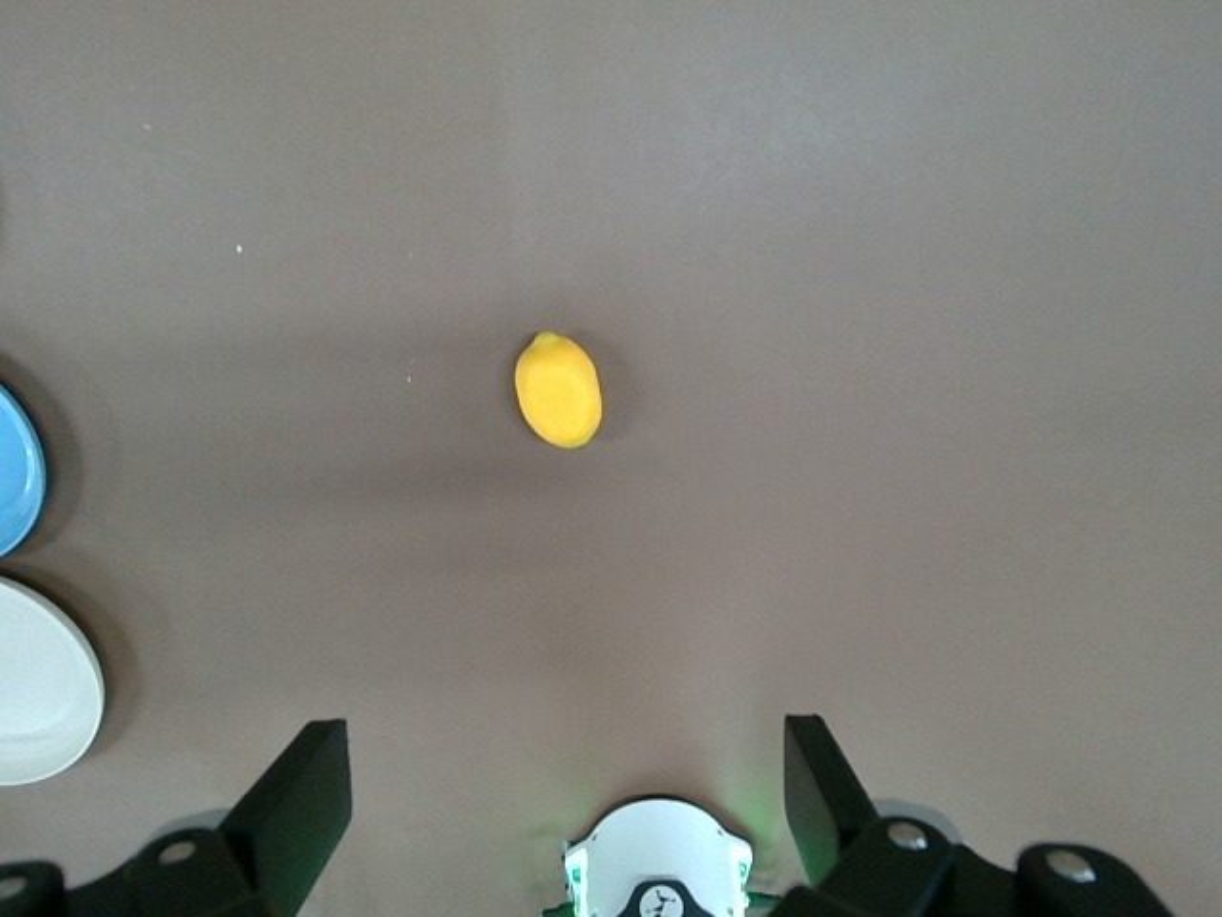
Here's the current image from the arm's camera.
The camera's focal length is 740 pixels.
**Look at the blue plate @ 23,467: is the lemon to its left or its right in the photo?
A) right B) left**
A)

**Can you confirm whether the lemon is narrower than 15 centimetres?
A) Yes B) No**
A)

